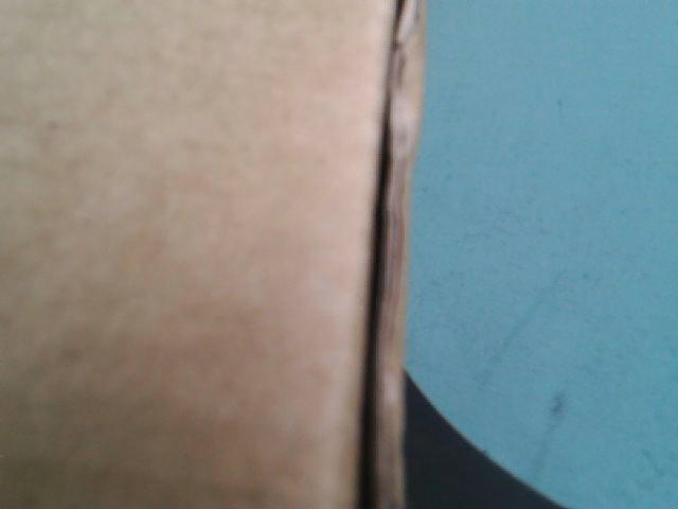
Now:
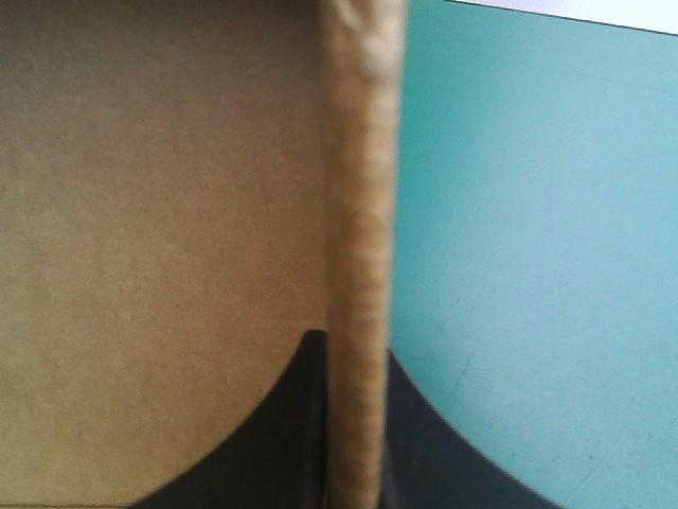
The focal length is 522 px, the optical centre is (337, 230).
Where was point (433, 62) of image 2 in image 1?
out of view
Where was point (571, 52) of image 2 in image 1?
out of view
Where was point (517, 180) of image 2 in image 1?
out of view
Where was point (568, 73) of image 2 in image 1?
out of view
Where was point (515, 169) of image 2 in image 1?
out of view
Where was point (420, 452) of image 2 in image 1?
on the gripper
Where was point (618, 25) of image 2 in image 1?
out of view
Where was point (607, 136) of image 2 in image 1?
out of view
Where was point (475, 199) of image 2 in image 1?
out of view
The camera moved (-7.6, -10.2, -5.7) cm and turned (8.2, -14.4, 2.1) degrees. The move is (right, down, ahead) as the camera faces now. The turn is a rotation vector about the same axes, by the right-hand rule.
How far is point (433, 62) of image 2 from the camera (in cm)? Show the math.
Same point in image 1: out of view, so can't triangulate
Estimated depth ≈ 44.5 cm
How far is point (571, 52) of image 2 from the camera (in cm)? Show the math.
Same point in image 1: out of view, so can't triangulate
Estimated depth ≈ 41.7 cm
